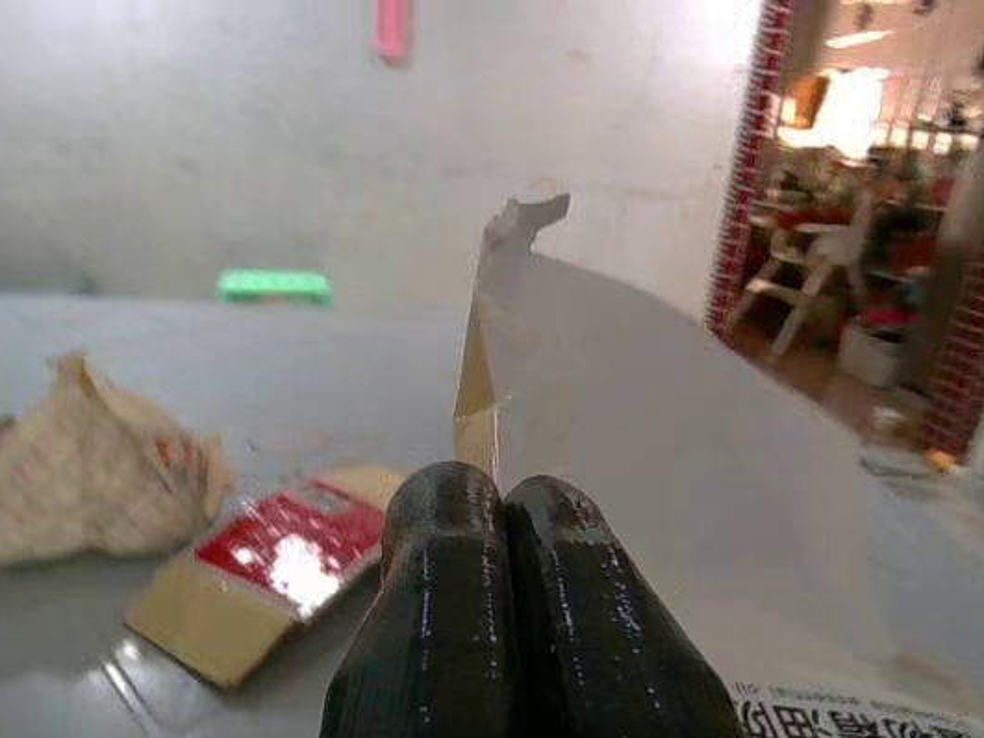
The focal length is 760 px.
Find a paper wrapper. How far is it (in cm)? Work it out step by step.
Position in the image: (97, 471)
Edge pixels: (8, 434), (145, 551)
Apparent size = sqrt((145 - 8)^2 + (551 - 434)^2) = 180 px
Actual size: about 7.5 cm
Depth = focal length * actual size / apparent size = 760 * 7.5 / 180 = 31.7 cm
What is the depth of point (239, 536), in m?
0.34
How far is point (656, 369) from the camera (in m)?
0.17
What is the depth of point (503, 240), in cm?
15.6
